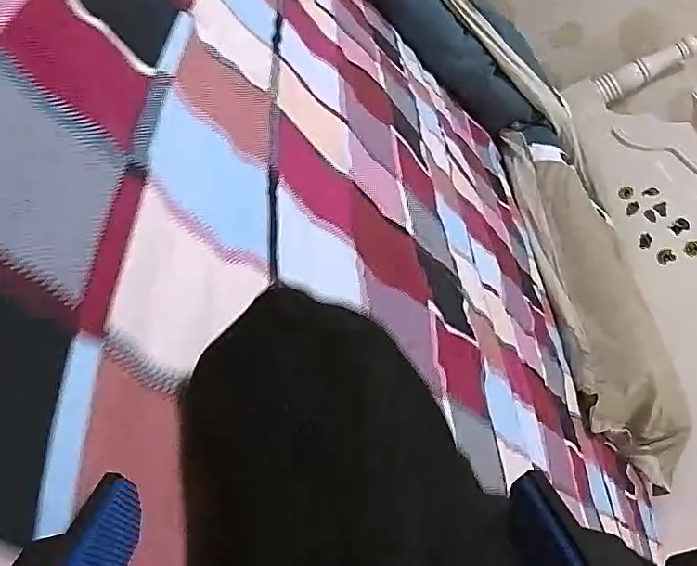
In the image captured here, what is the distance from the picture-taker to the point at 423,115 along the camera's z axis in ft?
1.976

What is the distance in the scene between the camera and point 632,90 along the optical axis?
4.540 feet

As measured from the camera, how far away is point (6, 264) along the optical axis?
11.5 cm

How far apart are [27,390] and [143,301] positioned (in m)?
0.049

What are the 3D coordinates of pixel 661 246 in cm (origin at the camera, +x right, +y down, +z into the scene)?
(66.0, -8.8, 107.1)

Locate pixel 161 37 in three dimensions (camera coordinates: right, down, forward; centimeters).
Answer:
(-7.9, -10.8, 22.1)

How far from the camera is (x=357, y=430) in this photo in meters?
0.139

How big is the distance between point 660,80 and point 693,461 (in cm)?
106.6

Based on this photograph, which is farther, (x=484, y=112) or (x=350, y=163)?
(x=484, y=112)

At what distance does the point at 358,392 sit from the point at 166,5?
0.674ft

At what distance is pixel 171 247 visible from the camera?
0.561ft

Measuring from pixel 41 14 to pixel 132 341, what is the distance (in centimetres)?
12.1

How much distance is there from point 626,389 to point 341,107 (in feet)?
1.557

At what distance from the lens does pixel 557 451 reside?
0.474 meters

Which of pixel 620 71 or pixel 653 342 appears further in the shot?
pixel 620 71

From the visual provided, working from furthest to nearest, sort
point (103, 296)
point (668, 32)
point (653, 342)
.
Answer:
point (668, 32) > point (653, 342) > point (103, 296)

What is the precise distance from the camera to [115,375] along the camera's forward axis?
0.130 m

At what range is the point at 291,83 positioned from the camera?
1.074 feet

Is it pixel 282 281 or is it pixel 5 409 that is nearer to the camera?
pixel 5 409

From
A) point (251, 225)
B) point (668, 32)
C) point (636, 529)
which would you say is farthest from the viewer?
point (668, 32)

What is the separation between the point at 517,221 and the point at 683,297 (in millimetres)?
474

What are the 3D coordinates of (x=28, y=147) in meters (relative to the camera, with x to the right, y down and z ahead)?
(-0.086, -0.038, 0.134)

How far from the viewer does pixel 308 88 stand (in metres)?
0.346
